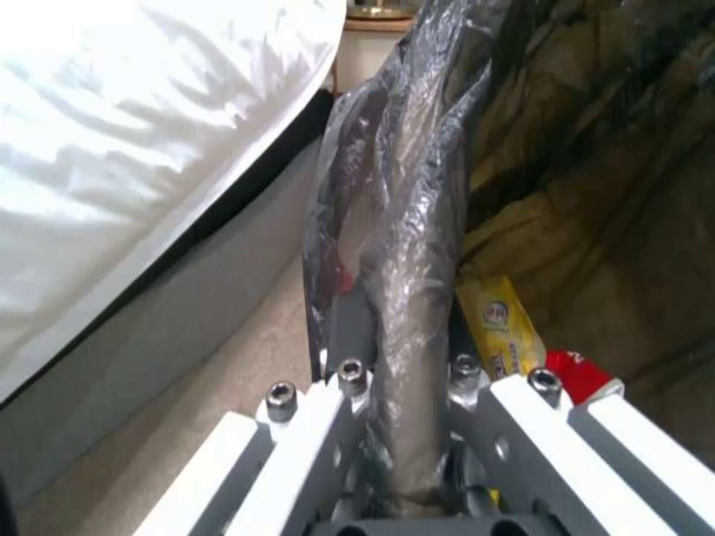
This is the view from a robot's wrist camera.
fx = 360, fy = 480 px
- depth from camera for point <153, 411>
- The camera is 65.4 cm from point <153, 411>.
- depth from camera for point <177, 73>
- The camera is 53.8 cm from point <177, 73>.
- depth from camera for point <143, 100>
- The camera is 48.6 cm from point <143, 100>.
- depth from camera for point <71, 178>
- The camera is 40.7 cm from point <71, 178>.
